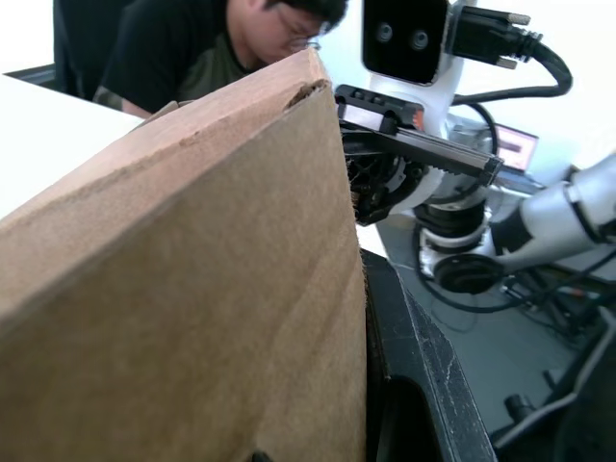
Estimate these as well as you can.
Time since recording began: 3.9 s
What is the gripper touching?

It seems to be touching the cardboard box

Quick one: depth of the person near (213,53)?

approx. 87.1 cm

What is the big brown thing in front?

A cardboard box

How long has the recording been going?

The recording has been going for 3.9 seconds.

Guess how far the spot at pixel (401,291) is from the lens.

approx. 7.2 cm

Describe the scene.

A brown cardboard object fills much of the foreground, with a black gripper part beside it. Behind it are a white and black robot arm with cables and a person with dark hair and glasses looking down near a white table. More robot equipment and a lit screen are blurred in the background.

